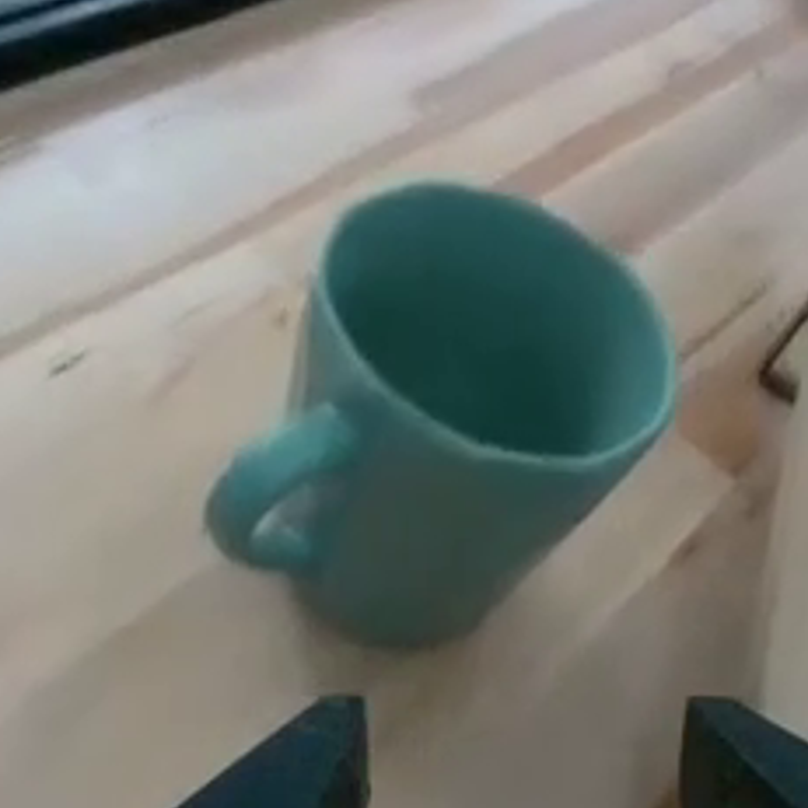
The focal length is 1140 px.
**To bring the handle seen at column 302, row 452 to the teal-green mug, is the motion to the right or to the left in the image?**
Right

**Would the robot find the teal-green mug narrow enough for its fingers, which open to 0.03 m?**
No

